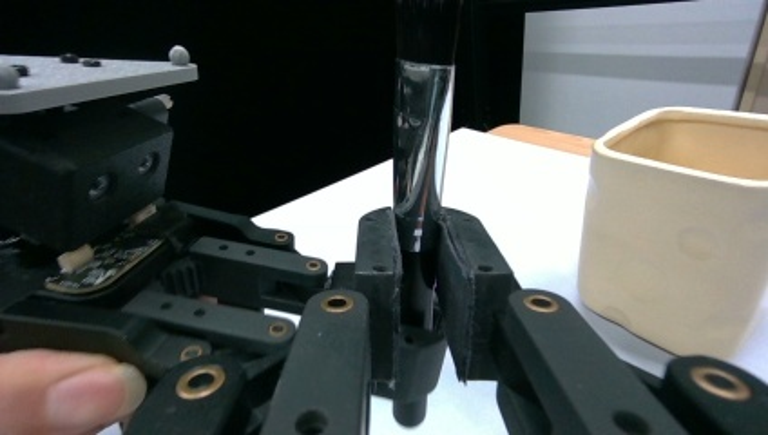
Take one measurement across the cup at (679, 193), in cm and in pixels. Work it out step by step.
Actual size ≈ 13.4 cm
Endpoints: (665, 349), (687, 107)
Size in pixels = √((687 − 665)² + (349 − 107)²) = 243 px
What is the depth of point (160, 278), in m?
0.129
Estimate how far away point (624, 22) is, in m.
1.242
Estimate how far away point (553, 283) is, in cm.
27.4
